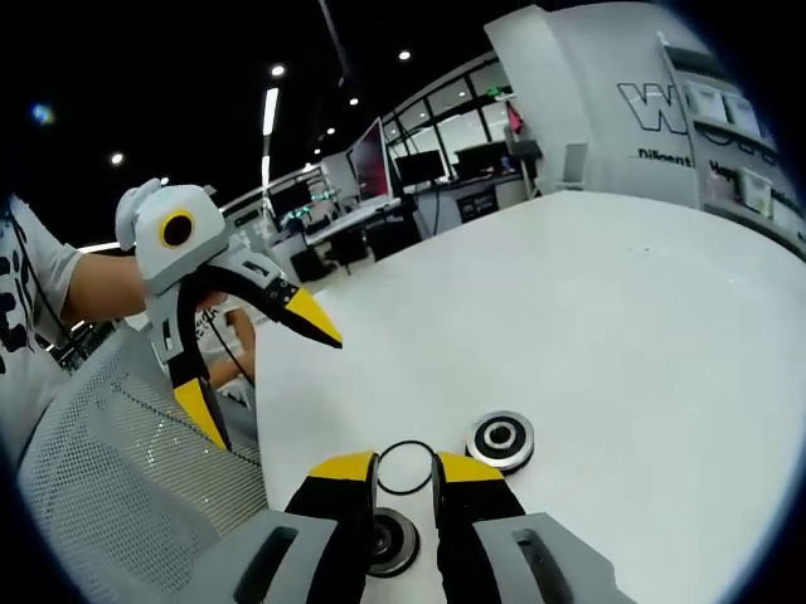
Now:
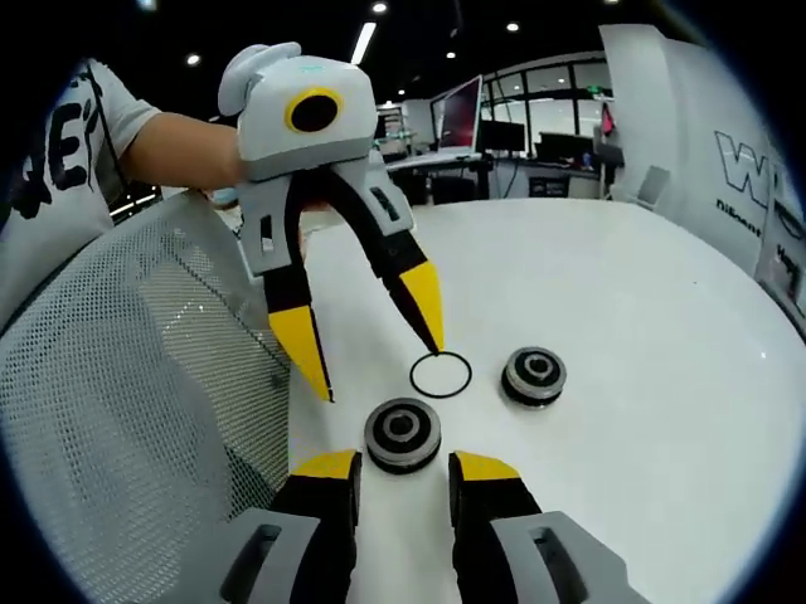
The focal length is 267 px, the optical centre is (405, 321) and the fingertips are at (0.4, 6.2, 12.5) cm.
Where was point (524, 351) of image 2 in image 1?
[483, 421]
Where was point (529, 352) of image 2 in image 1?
[488, 421]
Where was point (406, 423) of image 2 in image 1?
[380, 538]
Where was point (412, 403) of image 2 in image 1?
[383, 513]
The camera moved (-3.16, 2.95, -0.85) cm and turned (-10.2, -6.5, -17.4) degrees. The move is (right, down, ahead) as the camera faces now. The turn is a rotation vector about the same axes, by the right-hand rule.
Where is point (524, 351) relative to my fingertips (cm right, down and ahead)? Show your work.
In image 1: (483, 421)
Lens distortion: too large to triangulate
Estimated depth ≈ 16.7 cm
Right of the camera ≈ 8.1 cm
Down from the camera ≈ 2.1 cm
From the fingertips = (right, down, depth) - fingertips = (8.1, 2.1, 16.7) - (0.4, 6.2, 12.5) = (7.7, -4.1, 4.2) cm
Would closing now pinch that exact spot? no
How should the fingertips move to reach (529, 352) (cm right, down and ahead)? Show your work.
In image 1: (488, 421)
Lens distortion: too large to triangulate
Estimated depth ≈ 16.6 cm
Right of the camera ≈ 8.4 cm
Down from the camera ≈ 2.2 cm
From the fingertips = (right, down, depth) - fingertips = (8.4, 2.2, 16.6) - (0.4, 6.2, 12.5) = (8.0, -4.0, 4.1) cm
Would closing now pinch that exact spot? no
